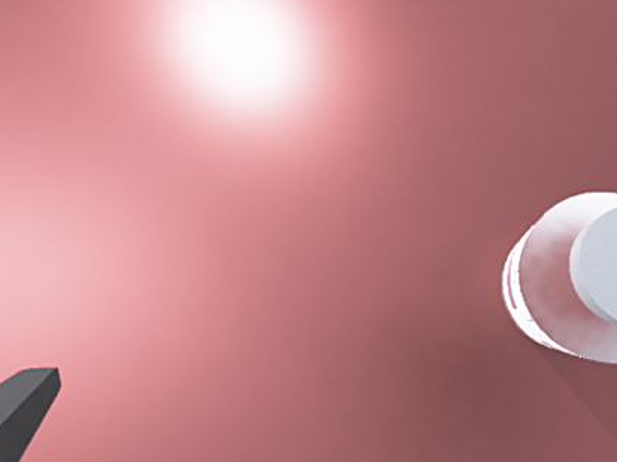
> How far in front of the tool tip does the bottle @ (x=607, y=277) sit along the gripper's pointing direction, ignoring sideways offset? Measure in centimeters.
roughly 5.1 centimeters
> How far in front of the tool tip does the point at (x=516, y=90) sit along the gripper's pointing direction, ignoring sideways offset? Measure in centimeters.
roughly 20.0 centimeters
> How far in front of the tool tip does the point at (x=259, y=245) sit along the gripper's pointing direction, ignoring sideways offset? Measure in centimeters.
roughly 17.7 centimeters
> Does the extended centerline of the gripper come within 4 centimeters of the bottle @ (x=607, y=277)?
no
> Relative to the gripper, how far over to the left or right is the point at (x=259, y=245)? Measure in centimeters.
left 4.8 centimeters
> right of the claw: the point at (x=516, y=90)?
yes
